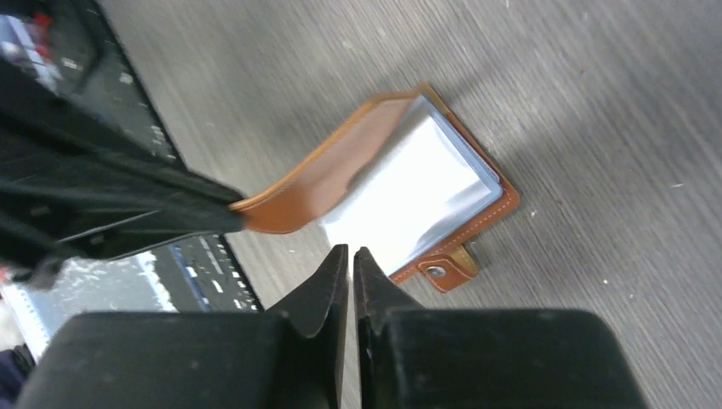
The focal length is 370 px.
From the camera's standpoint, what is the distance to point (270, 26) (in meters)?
0.232

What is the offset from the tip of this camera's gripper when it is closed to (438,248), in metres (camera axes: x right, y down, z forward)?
(0.048, 0.003, 0.052)

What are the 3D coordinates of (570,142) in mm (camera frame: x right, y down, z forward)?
(97, -30, 166)

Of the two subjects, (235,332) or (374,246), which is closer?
(235,332)

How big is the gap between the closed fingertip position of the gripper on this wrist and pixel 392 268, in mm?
76

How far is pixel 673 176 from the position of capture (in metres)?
0.150

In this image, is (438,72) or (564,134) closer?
(564,134)

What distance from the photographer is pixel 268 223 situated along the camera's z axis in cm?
18.2

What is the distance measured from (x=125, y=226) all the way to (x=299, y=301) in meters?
0.132

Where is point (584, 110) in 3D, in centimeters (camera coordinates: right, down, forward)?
(10.0, -4.3, 16.0)

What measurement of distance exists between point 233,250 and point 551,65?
25.3 cm

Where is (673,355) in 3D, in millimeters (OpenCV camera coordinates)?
(143, 66, 165)

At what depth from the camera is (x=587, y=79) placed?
0.157 m

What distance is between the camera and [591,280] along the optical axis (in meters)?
0.174

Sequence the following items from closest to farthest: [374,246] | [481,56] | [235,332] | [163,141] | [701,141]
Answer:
[235,332], [701,141], [481,56], [374,246], [163,141]

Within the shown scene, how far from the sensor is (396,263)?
217 mm

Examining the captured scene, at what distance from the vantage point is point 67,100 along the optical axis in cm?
14.7

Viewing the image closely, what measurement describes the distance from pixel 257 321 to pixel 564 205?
0.577ft

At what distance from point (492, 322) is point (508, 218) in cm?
16.7

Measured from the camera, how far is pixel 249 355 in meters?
0.032

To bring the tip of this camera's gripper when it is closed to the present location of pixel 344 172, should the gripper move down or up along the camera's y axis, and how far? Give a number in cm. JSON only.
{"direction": "up", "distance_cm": 3.5}

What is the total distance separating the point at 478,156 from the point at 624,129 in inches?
2.37

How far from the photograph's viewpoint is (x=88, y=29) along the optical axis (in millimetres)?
321

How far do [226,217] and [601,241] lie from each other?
0.172 meters

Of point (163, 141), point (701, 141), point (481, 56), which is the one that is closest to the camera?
point (701, 141)

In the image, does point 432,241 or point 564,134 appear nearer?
point 564,134

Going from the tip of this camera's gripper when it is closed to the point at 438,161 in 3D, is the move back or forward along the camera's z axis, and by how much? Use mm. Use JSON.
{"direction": "forward", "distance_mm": 35}
